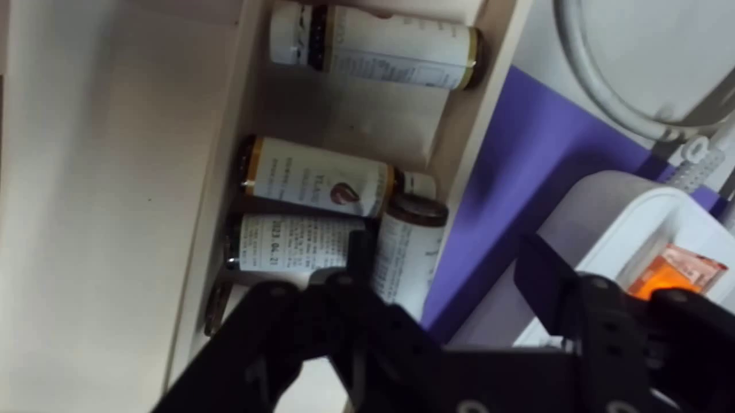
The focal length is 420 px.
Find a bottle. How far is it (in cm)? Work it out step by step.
Location: (345, 41)
Opposite edges: (270, 30), (486, 61)
Apparent size = sqrt((486 - 270)^2 + (61 - 30)^2) = 218 px
True size: about 8.0 cm
Distance = focal length * true size / apparent size = 420 * 8.0 / 218 = 15.4 cm
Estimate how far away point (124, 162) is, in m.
0.170
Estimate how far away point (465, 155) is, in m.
0.168
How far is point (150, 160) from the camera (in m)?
0.171
